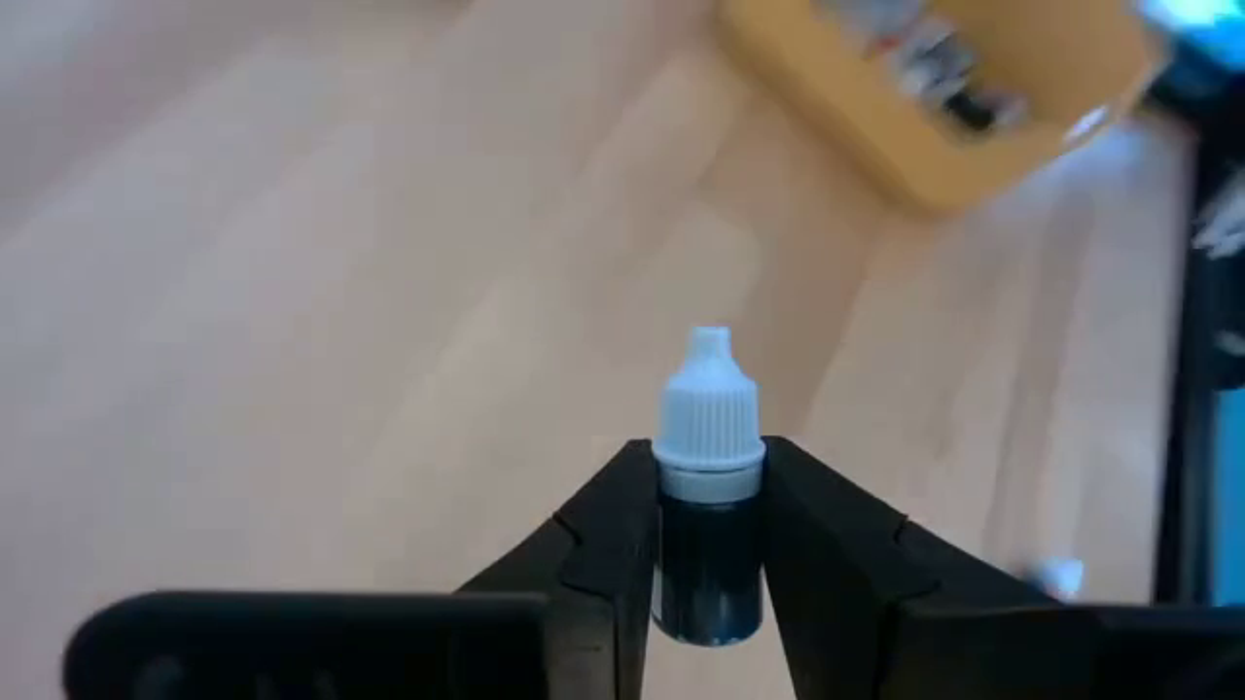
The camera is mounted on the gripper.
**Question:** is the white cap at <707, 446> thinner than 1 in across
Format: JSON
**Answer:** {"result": true}

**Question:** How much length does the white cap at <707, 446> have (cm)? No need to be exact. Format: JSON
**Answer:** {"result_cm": 3}

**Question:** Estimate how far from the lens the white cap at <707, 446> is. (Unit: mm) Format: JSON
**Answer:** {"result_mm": 92}

